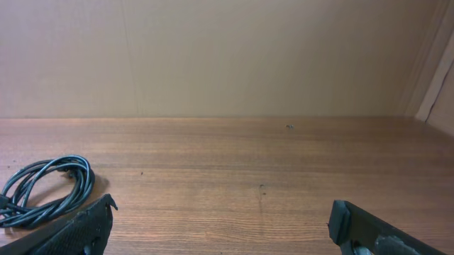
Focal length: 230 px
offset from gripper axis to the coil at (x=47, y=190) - 29.0cm left, 17.7cm down
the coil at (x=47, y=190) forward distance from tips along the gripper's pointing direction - 21.9cm
